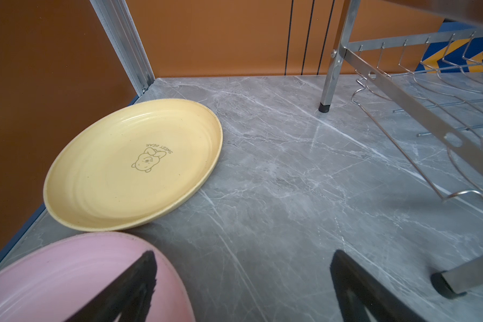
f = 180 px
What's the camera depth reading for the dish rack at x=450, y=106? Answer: It's 280 mm away.
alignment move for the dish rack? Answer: 323 mm right and 29 mm up, then it's aligned.
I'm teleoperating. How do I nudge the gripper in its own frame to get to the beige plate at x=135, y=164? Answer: In the end effector's own frame, reaching the beige plate at x=135, y=164 takes a move of 138 mm left, 24 mm down and 145 mm forward.
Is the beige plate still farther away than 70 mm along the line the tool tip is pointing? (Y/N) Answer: Y
